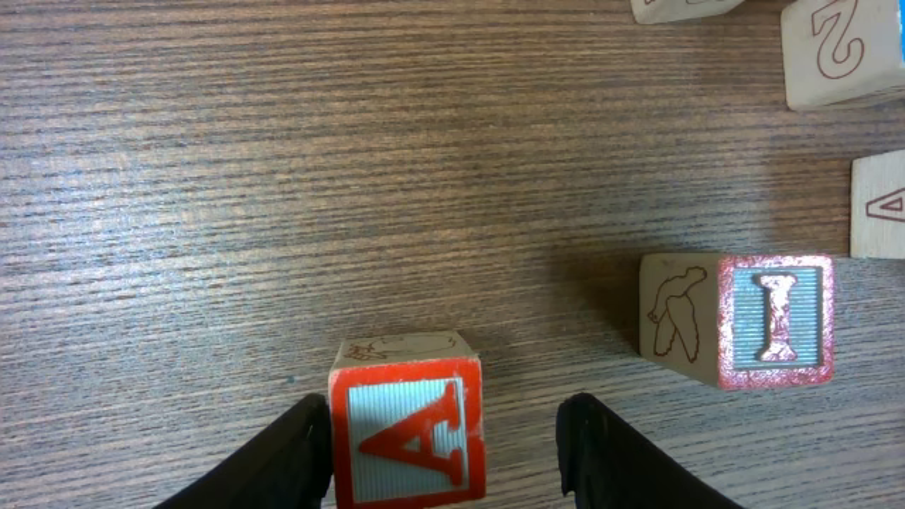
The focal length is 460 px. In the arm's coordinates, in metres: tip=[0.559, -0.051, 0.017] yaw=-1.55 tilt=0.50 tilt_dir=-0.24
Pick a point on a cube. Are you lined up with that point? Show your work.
Cube: at (406, 417)
Spot straight below the gripper: (450, 418)
Offset right in the picture ≈ -0.009 m
Offset up in the picture ≈ 0.002 m
Picture right, in the arm's axes = (cos(yaw), sin(yaw)) = (cos(-1.55), sin(-1.55)) = (0.021, -1.000)
Picture up, in the arm's axes = (-sin(yaw), cos(yaw)) = (1.000, 0.021)
Move = offset right × picture right + offset up × picture up = -0.009 × (0.021, -1.000) + 0.002 × (1.000, 0.021) = (0.002, 0.009) m
Target = tip + move = (0.559, -0.051) + (0.002, 0.009) = (0.561, -0.042) m
Distance to move = √(0.002² + 0.009²) = 0.009 m
Lined up (within 0.02 m)? 0.009 < 0.02, so yes
